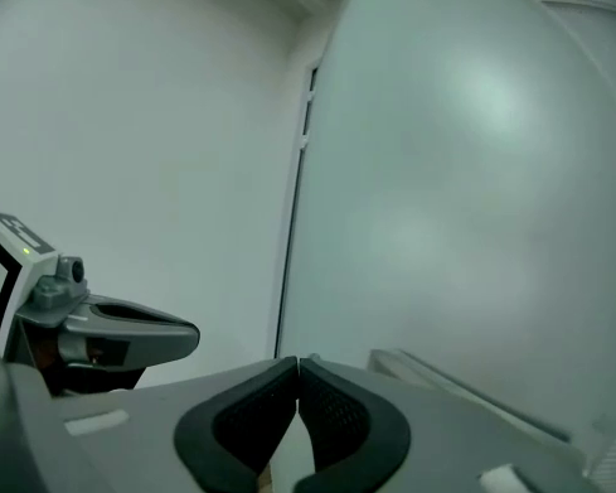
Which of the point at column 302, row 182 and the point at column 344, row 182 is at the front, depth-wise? Looking at the point at column 302, row 182 and the point at column 344, row 182, the camera sits closer to the point at column 344, row 182.
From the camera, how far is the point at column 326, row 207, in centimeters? The estimated depth of the point at column 326, row 207 from the camera is 73.8 cm.
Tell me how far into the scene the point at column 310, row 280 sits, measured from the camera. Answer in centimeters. Measured from the camera, the point at column 310, row 280 is 72.7 cm away.
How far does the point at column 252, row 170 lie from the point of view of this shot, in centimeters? Measured from the camera, the point at column 252, row 170 is 82.2 cm away.
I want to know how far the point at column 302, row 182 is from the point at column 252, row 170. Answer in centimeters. The straight-line distance between the point at column 302, row 182 and the point at column 252, row 170 is 23.2 cm.
